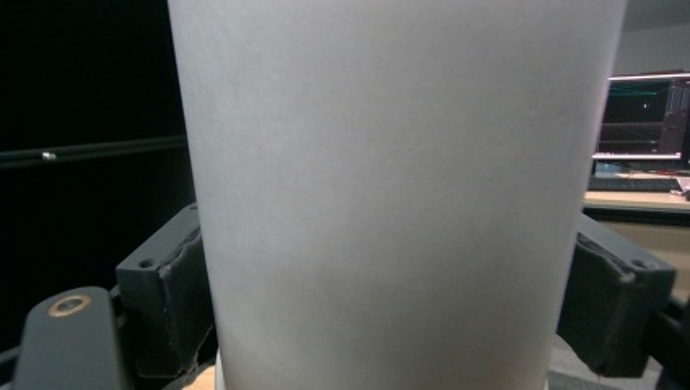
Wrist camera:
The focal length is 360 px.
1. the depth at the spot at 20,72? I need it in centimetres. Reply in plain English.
The image puts the spot at 20,72 at a depth of 84 cm.
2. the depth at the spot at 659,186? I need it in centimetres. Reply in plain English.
The image puts the spot at 659,186 at a depth of 131 cm.
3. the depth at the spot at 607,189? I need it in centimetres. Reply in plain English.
The image puts the spot at 607,189 at a depth of 135 cm.
